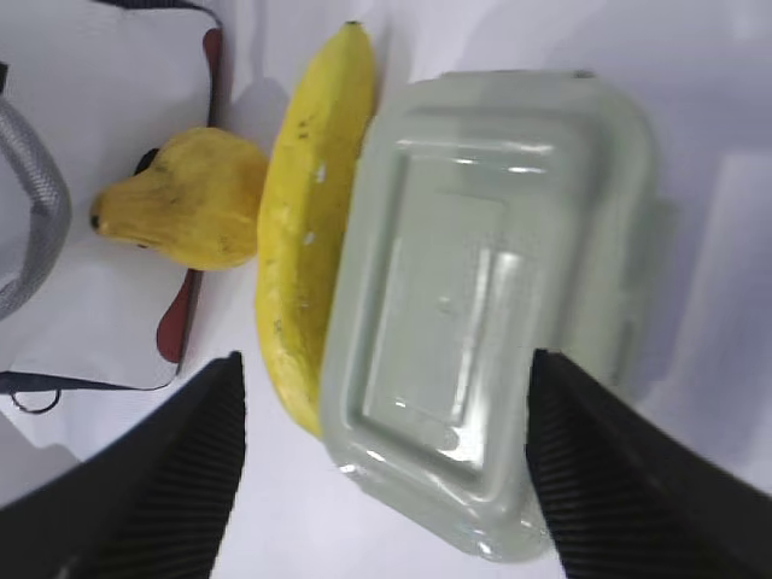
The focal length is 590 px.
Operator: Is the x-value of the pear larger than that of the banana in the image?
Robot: no
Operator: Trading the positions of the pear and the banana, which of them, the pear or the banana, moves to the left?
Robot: the banana
